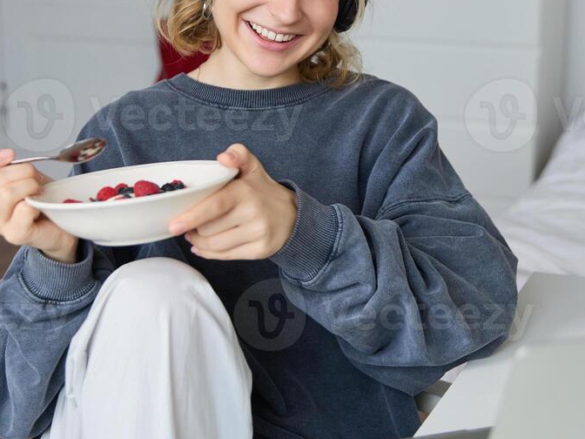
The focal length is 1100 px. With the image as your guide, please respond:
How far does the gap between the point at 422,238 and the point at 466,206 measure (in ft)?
0.29

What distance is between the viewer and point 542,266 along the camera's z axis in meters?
2.06

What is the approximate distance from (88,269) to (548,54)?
2.59m

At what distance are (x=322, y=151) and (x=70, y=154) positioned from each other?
0.29 metres

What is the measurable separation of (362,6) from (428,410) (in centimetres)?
46

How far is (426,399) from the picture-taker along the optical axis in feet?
3.70

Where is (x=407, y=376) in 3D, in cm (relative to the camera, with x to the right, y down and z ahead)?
(11, 15, 104)

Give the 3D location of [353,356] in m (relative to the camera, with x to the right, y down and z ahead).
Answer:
(0.06, 0.13, 1.03)

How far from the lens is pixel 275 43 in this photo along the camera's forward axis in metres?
1.21

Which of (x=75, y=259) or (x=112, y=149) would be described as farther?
(x=112, y=149)

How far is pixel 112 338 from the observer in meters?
0.86

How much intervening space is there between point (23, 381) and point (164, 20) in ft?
2.09

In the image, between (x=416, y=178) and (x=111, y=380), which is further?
(x=416, y=178)

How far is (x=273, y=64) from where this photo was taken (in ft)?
4.02

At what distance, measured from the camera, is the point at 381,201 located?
1174mm

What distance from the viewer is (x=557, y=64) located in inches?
139

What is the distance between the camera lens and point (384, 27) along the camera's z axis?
3325mm

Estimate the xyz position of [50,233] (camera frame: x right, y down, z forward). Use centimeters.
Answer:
(-20, 1, 94)

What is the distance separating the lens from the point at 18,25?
4.18 meters

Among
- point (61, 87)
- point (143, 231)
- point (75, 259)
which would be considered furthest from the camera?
point (61, 87)

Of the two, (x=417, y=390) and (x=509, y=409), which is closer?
(x=509, y=409)

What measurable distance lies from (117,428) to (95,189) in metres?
0.21

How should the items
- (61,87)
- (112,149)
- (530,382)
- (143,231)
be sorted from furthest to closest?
1. (61,87)
2. (112,149)
3. (143,231)
4. (530,382)
